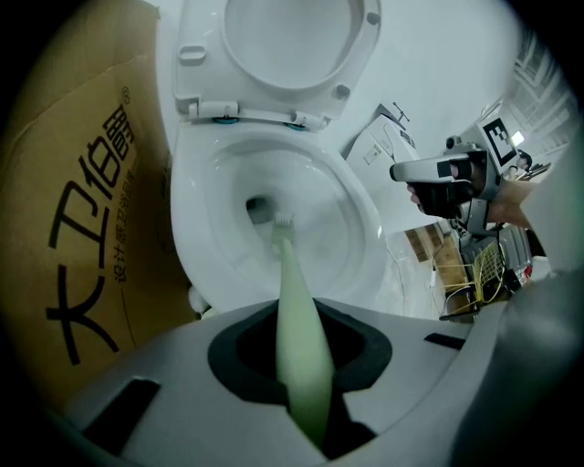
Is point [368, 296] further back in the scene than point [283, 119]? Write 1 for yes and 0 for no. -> 0
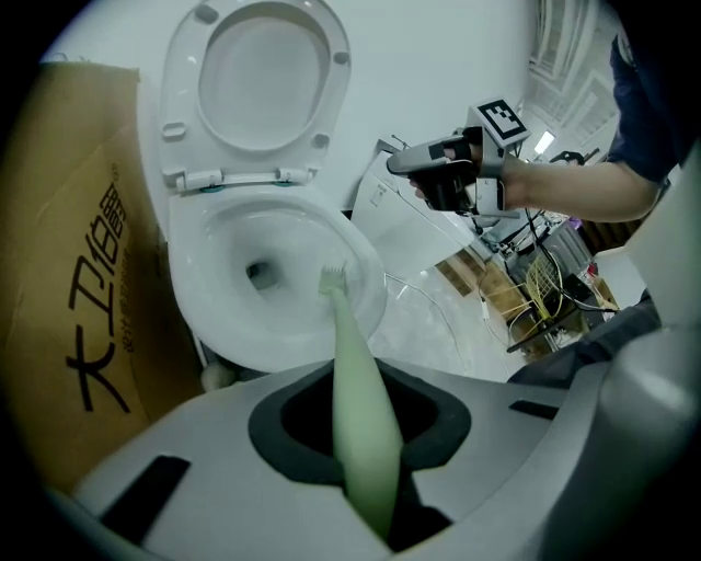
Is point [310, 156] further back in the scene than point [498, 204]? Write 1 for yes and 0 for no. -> 1
